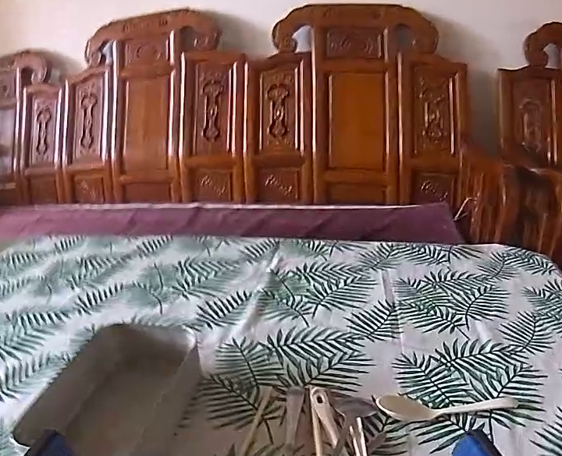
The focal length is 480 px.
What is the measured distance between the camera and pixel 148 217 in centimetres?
143.4

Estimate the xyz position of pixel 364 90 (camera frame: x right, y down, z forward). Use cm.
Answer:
(25.9, -43.2, 144.5)

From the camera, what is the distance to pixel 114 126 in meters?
1.626

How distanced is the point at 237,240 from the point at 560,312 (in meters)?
0.569

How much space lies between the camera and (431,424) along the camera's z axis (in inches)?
16.41

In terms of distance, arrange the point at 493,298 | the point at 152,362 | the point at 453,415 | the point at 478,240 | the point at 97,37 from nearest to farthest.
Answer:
the point at 453,415 → the point at 152,362 → the point at 493,298 → the point at 478,240 → the point at 97,37

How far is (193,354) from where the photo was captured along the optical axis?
46.3 centimetres

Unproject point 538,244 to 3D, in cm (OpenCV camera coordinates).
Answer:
(57.0, 1.8, 96.1)

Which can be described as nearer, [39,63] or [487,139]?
[487,139]

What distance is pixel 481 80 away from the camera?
4.631ft

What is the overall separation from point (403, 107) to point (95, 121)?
3.487ft

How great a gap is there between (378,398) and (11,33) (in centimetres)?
201.1

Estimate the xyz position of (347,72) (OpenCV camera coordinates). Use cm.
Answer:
(20.9, -49.4, 145.0)

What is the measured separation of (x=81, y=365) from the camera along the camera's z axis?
459 mm

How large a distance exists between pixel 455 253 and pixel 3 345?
72.9 cm

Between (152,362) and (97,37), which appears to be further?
(97,37)

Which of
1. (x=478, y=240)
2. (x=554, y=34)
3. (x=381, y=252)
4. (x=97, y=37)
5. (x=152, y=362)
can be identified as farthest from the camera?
(x=97, y=37)

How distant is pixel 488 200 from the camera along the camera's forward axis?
1.029 m

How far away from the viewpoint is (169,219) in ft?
4.571

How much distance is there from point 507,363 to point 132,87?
4.911 ft

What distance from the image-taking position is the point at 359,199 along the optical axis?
4.868 feet

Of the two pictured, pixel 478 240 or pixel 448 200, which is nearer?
pixel 478 240

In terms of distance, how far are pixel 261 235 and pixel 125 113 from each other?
754 millimetres
